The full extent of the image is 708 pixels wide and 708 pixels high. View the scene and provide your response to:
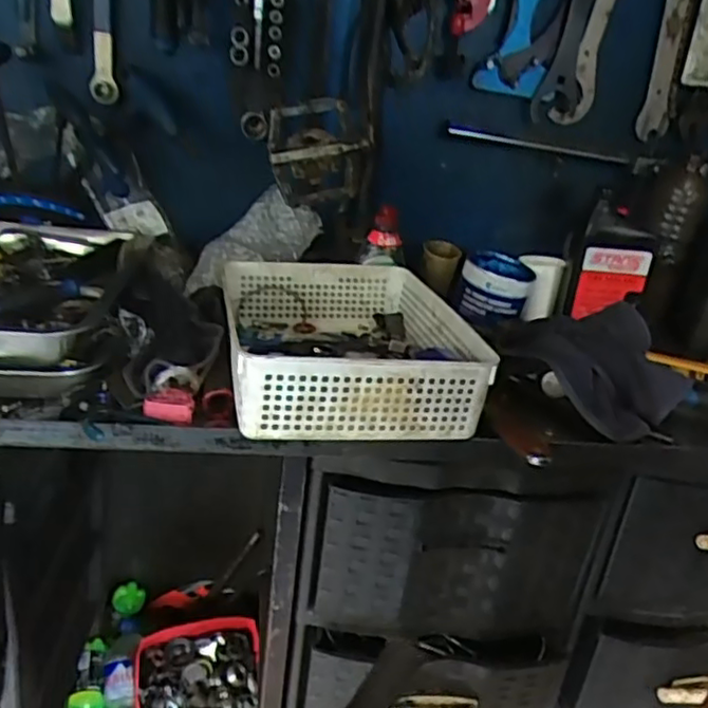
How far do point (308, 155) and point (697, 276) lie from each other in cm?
63.4

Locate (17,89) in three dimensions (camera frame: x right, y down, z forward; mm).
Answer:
(-411, -323, 816)

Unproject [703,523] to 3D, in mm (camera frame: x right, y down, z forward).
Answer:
(399, 194, 764)

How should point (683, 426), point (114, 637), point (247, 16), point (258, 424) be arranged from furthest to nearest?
point (114, 637)
point (247, 16)
point (683, 426)
point (258, 424)

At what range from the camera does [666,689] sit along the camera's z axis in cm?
80.2

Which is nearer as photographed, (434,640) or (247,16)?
(434,640)

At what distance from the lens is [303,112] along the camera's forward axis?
0.676 metres

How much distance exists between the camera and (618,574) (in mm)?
785

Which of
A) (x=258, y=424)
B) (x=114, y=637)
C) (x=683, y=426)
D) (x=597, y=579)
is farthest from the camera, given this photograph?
(x=114, y=637)

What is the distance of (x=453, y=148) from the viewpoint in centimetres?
96.3

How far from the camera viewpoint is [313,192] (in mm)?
711

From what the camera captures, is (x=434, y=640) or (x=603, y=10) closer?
(x=434, y=640)

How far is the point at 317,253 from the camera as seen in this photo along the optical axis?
0.950m

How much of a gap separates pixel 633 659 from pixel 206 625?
0.685m

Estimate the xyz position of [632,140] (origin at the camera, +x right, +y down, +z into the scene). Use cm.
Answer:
(40.0, -30.8, 96.2)

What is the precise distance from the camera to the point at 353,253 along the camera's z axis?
39.12 inches

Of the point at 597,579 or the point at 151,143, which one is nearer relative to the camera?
the point at 597,579

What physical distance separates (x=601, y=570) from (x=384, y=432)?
35.4cm

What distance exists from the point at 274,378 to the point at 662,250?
0.655 metres

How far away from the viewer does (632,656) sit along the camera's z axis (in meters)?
0.797

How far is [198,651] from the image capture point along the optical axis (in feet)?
3.722

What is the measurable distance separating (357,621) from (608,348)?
41.5 cm

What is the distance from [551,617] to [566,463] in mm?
229
